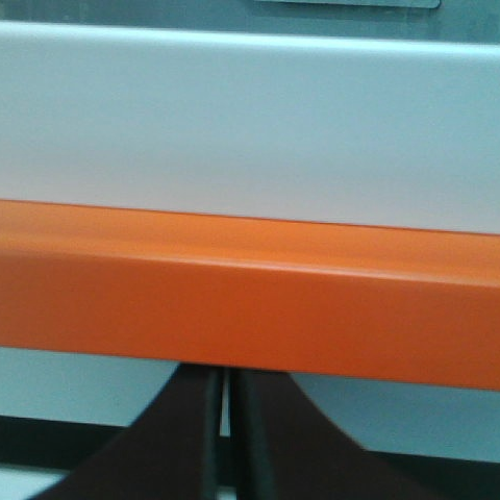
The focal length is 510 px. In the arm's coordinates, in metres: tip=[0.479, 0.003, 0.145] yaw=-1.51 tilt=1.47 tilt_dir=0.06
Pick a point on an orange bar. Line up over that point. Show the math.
Orange bar: at (375, 302)
Spot straight below the gripper: (229, 362)
Gap right in the image ≈ 0.024 m
Gap up in the image ≈ -0.021 m (as if seen from straight overhead; perspective puts the point's pixel above the landing spot)
Image right, in the arm's axes = (cos(yaw), sin(yaw)) = (cos(-1.51), sin(-1.51)) = (0.061, -0.998)
Image up, in the arm's axes = (-sin(yaw), cos(yaw)) = (0.998, 0.061)
Move = gap right × image right + gap up × image up = 0.024 × (0.061, -0.998) + (-0.021) × (0.998, 0.061) = (-0.019, -0.025) m
Goal = tip + move = (0.479, 0.003) + (-0.019, -0.025) = (0.460, -0.022) m
Length of the move = √((-0.019)² + (-0.025)²) = 0.031 m
Lined up before moving (within 0.02 m)? 0.031 ≥ 0.02, so no
